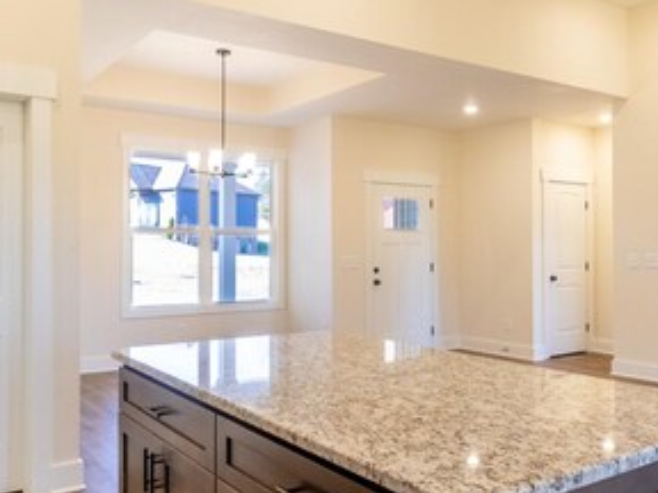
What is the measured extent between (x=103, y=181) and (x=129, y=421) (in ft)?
16.5

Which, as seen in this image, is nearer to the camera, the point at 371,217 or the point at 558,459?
the point at 558,459

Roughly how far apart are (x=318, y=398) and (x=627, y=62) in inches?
222

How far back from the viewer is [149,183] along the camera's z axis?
23.9 ft

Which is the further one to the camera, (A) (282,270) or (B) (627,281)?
(A) (282,270)

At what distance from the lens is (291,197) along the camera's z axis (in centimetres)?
788

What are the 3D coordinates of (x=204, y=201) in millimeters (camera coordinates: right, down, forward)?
(-1352, -489, 7533)

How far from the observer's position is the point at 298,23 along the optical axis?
418 centimetres

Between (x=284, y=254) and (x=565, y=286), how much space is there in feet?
10.7

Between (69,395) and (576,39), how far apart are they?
4.81m

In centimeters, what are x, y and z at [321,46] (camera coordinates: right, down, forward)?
(-4, -137, 461)

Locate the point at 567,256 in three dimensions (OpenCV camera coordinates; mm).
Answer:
(2718, 120, 7353)

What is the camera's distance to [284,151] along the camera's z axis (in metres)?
7.93

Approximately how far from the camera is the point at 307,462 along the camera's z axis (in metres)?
1.33

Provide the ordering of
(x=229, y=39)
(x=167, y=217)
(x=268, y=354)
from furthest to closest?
(x=167, y=217), (x=229, y=39), (x=268, y=354)

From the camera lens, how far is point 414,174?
25.2 feet

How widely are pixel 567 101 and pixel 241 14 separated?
352 cm

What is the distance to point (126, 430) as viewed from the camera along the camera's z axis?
2.33 metres

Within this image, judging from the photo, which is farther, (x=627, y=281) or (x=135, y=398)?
(x=627, y=281)

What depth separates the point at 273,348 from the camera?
2399mm

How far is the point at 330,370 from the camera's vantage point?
6.42 ft

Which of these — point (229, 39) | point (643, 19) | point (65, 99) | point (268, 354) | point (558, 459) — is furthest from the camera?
point (643, 19)

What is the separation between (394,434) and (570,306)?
663 cm
